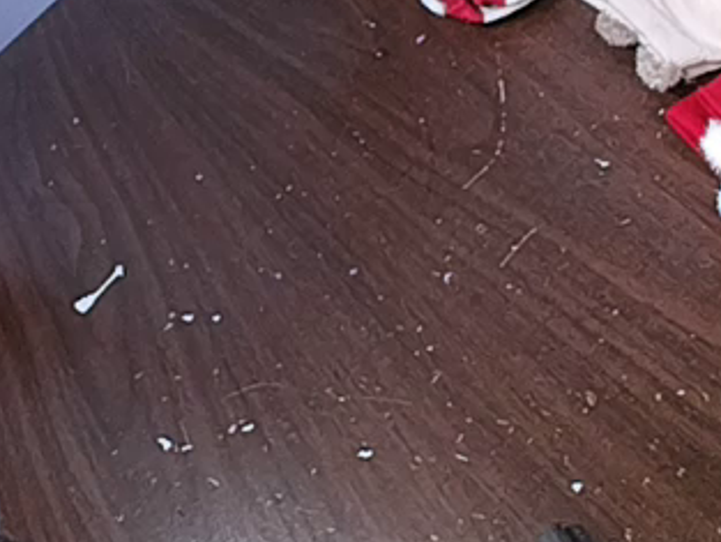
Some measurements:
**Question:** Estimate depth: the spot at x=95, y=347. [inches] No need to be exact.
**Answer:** Roughly 14 inches from the viewpoint.

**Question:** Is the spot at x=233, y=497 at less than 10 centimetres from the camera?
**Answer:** Nope

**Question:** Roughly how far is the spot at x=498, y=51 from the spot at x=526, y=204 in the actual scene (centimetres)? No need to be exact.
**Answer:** Looks like 8 centimetres.

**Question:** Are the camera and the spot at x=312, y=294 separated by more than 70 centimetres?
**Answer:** Nope

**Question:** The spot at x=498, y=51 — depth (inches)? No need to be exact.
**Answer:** It's about 13 inches away.

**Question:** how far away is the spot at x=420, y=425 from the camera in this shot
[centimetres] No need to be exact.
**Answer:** Approximately 26 centimetres.

